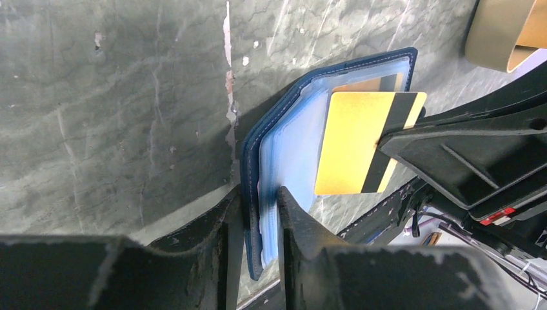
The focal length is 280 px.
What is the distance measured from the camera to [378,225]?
1.237 feet

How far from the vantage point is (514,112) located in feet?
0.54

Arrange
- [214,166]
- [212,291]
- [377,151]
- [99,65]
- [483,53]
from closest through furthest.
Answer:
[212,291] → [99,65] → [214,166] → [377,151] → [483,53]

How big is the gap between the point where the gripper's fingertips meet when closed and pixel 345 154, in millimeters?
64

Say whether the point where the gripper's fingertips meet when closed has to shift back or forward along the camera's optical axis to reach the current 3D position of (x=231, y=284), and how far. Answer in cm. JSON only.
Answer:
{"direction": "back", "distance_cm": 5.1}

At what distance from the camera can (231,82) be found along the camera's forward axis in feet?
0.42

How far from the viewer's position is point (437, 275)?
3.2cm

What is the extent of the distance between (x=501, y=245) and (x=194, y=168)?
1.382ft

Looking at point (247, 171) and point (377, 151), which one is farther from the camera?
point (377, 151)

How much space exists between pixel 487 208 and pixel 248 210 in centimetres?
15.9

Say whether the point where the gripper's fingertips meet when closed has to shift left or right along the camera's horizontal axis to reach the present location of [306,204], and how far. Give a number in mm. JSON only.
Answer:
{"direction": "right", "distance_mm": 30}

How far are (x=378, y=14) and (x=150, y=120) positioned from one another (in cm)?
15.1

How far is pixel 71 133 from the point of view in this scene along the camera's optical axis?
0.10 m

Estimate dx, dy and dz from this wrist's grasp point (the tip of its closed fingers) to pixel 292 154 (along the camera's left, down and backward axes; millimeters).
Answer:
(-17, -19, 0)

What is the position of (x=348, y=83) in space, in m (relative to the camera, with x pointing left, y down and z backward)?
(-0.044, -0.043, -0.163)

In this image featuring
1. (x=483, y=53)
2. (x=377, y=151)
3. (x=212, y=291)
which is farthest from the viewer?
(x=483, y=53)

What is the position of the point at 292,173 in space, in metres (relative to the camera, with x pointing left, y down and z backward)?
(-0.011, 0.009, -0.158)

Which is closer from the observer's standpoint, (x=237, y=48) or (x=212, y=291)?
(x=212, y=291)

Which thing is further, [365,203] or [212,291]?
[365,203]

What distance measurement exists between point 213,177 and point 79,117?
68 mm

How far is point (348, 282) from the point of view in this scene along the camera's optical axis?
0.103 feet

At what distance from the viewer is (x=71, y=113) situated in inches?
3.68

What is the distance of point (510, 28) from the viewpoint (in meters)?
0.24

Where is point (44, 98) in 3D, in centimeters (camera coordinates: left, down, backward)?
(7.2, -1.8, -8.7)

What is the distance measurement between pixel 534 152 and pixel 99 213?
0.23m

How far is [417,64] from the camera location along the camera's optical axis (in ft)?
0.78

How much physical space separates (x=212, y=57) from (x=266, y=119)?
0.04 meters
